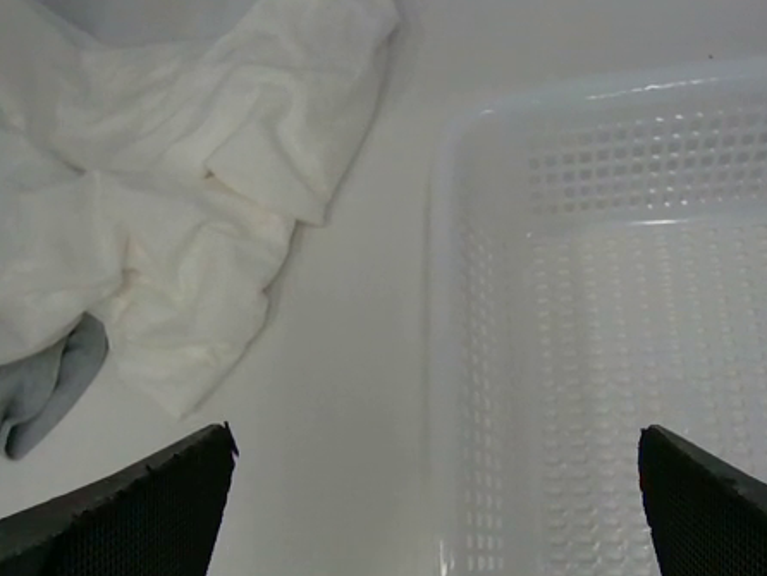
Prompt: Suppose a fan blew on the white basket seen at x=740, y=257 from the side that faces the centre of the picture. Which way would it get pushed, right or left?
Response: right

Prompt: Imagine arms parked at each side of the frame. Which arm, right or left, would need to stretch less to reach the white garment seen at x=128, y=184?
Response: left

